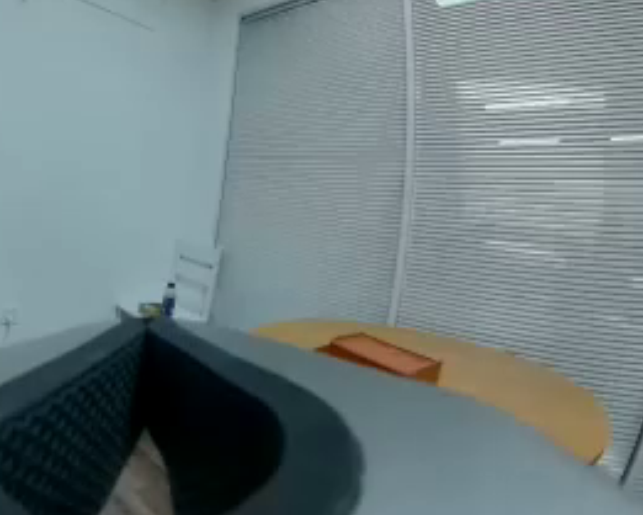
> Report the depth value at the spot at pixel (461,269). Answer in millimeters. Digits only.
1693
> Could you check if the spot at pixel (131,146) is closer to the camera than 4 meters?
Yes
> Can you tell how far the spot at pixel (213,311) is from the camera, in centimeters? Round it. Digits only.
235
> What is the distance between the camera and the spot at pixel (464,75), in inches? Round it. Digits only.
64
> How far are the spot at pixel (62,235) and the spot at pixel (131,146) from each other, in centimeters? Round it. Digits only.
68
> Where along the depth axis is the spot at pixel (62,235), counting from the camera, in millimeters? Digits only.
1675
